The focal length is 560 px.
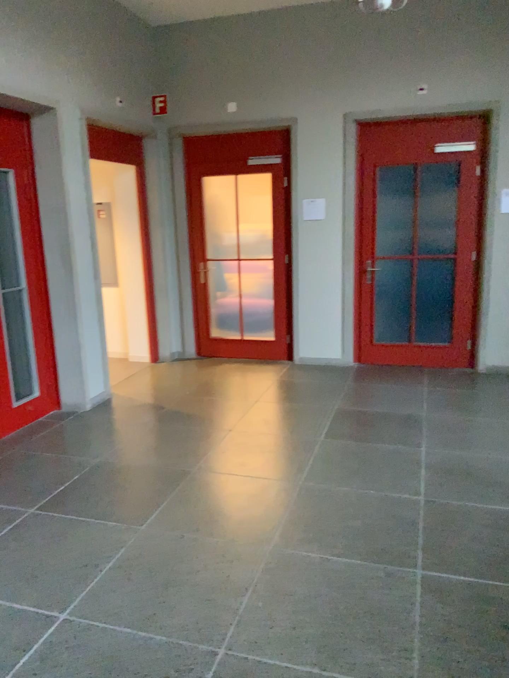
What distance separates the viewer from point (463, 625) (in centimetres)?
215

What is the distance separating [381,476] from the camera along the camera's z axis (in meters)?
3.36

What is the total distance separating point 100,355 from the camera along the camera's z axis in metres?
4.87

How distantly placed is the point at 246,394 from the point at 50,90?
2.85m

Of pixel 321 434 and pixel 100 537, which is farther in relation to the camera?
pixel 321 434

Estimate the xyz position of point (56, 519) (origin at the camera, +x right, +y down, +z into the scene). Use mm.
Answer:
(-1053, 1000, 2990)

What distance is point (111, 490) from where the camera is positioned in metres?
3.29

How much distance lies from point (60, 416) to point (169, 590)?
98.9 inches

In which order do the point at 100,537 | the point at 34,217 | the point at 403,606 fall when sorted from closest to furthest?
the point at 403,606 < the point at 100,537 < the point at 34,217

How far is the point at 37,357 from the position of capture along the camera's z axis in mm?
4570

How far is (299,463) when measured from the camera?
357 cm

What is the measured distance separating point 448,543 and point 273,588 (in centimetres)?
89

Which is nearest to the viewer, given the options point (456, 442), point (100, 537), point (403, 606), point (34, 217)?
point (403, 606)

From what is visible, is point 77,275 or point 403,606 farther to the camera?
point 77,275

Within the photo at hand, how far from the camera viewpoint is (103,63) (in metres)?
4.77

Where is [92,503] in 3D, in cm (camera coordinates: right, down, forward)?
(-90, 96, 315)

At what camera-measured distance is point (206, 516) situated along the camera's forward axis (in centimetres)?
298

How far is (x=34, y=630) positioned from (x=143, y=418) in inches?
89.7

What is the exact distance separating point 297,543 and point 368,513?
0.47m

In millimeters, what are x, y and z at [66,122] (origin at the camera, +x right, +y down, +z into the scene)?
(-1431, -1606, 4293)

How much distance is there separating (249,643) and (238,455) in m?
1.65

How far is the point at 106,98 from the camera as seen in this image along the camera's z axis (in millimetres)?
4883
